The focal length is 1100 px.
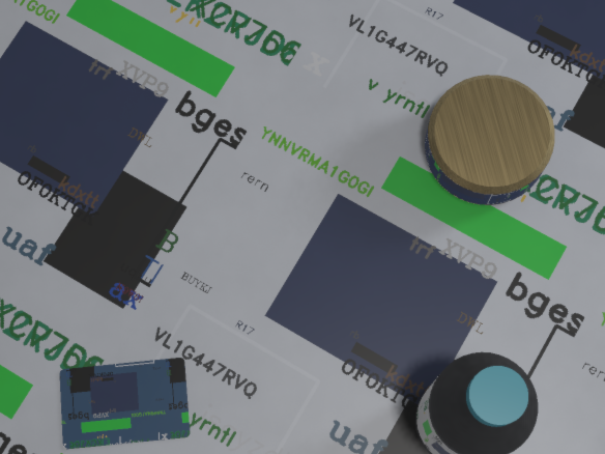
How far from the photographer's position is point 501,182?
0.734 meters

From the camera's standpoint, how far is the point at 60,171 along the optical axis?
78.1cm

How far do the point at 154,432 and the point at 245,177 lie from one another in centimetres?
18.7

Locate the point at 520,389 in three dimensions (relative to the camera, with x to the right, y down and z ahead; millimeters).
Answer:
(111, 83, 562)

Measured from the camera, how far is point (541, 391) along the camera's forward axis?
0.734m

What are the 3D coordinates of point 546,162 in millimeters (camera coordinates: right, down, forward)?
(163, -43, 740)

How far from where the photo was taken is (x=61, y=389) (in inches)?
29.18

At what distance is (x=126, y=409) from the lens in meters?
0.737

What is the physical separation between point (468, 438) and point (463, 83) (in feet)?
0.871

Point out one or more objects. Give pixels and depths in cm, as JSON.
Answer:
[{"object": "can", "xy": [489, 139], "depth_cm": 74.2}, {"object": "bottle", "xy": [477, 410], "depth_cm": 56.0}, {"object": "card", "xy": [124, 403], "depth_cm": 73.8}]

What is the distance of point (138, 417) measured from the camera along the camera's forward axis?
0.735 meters

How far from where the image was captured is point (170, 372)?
742 mm

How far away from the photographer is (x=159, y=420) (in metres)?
0.734

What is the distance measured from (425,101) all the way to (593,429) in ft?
0.830

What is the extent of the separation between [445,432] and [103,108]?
0.352 metres
